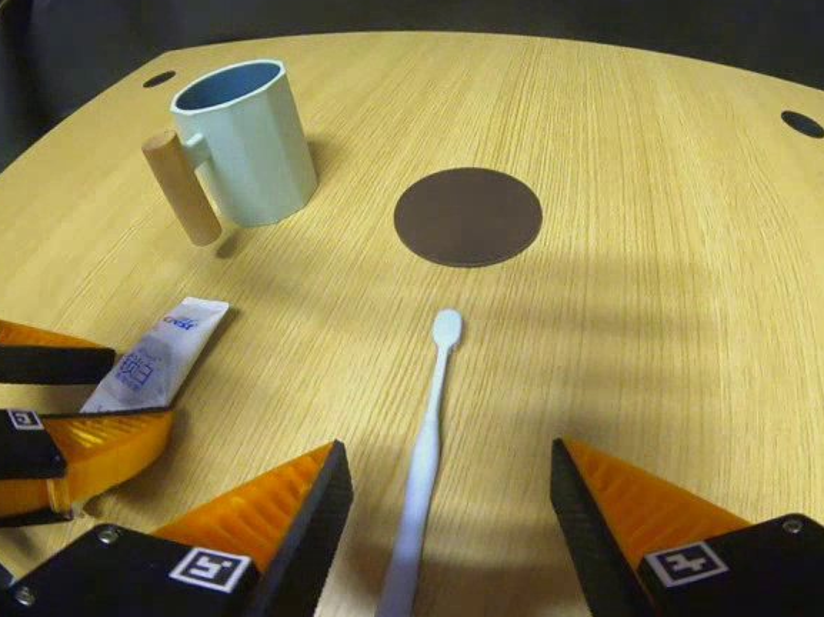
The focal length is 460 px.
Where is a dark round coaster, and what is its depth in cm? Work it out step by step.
Pixel: (467, 213)
Edge pixels: (394, 217), (540, 217)
Size in pixels = 540 − 394 = 146 px
True size ≈ 8.8 cm
Distance = focal length × true size / size in pixels = 460 × 8.8 / 146 = 27.7 cm
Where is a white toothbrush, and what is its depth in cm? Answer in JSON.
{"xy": [447, 327], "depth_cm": 21.6}
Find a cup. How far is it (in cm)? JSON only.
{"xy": [239, 137], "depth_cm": 23.4}
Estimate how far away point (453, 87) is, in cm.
40.7
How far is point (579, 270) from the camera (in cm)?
24.1
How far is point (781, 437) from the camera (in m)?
0.157
